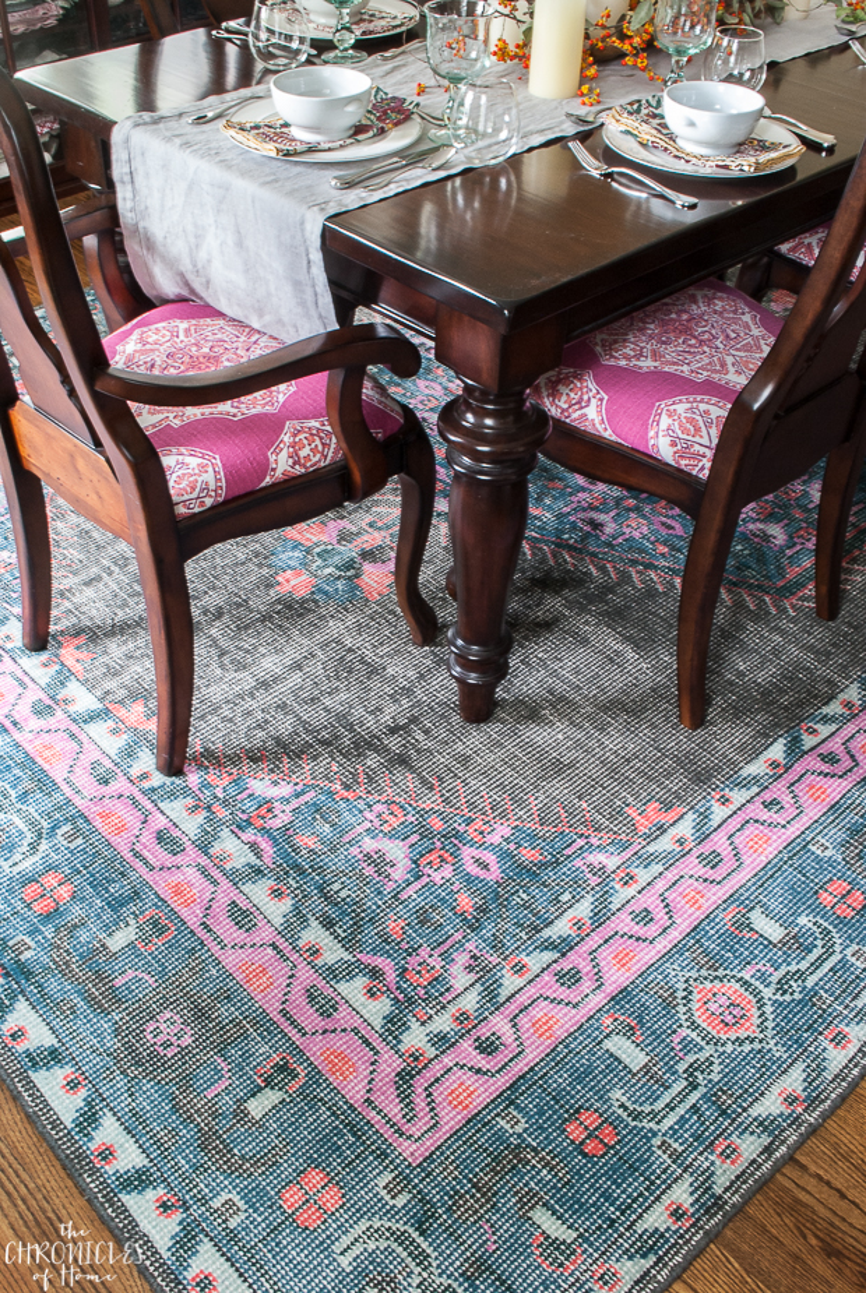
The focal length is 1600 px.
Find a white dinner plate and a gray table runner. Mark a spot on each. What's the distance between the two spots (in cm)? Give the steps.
White dinner plate: pixel (699, 164), depth ≈ 222.4 cm
Gray table runner: pixel (285, 207), depth ≈ 217.4 cm
Gap in the image plane ≈ 57.6 cm
Depth gap = 222.4 − 217.4 = 5.0 cm
Distance = √(gap in the image plane² + depth gap²) = √(57.6² + 5.0²) = 57.8 cm
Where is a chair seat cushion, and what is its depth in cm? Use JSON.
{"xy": [231, 425], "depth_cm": 221.2}
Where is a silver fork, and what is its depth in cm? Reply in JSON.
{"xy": [629, 175], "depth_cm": 223.3}
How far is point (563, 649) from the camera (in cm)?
260.1
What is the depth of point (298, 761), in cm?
239.9
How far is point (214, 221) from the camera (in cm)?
229.9
